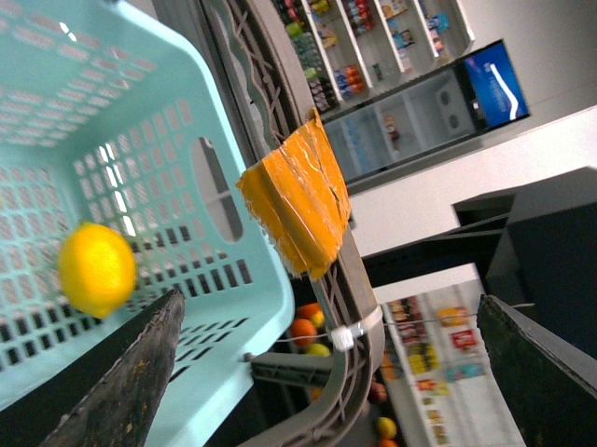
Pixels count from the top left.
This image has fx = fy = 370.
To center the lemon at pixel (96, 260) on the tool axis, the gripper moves 19.3 centimetres left and 12.6 centimetres down.
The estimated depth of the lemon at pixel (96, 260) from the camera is 33.8 centimetres.
